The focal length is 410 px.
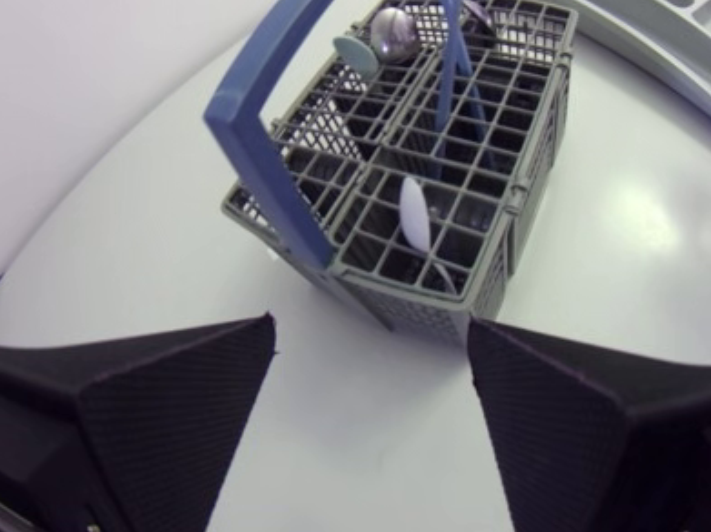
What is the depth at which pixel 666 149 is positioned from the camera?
0.26m

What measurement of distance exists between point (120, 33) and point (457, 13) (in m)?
0.50

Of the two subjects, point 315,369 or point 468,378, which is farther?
point 315,369

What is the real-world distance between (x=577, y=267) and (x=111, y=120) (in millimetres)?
629

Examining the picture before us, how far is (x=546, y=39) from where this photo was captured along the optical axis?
20.0cm

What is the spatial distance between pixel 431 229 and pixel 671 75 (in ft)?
0.98

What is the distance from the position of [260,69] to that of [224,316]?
0.26 metres

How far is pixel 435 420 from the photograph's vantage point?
25.2 cm

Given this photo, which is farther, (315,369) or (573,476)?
(315,369)

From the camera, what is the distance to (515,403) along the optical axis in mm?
78

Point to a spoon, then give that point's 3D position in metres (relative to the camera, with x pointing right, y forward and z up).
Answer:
(391,29), at (0.019, 0.210, 0.137)

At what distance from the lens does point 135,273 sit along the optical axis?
1.318 ft

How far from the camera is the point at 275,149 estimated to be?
0.13m

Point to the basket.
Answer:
[424,180]

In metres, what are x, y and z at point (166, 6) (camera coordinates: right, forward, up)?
(-0.275, 0.449, 0.351)

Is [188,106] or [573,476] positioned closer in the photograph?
[573,476]

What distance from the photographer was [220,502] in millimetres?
272

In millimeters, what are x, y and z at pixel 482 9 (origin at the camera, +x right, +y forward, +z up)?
(72, 196, 147)

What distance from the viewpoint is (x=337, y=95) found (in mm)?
229
